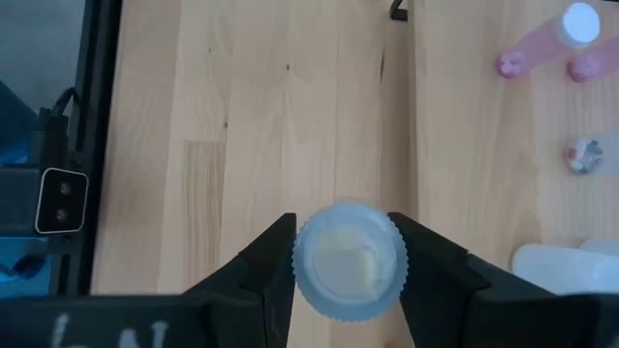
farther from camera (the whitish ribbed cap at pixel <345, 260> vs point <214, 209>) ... Point <214, 209>.
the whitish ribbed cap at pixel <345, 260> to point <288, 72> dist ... 23.1cm.
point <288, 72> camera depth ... 28.1cm.
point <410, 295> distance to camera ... 8.4cm.
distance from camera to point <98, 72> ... 26.1cm.
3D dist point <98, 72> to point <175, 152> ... 9.3cm.
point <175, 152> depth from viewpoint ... 26.2cm.
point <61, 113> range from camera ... 22.7cm.
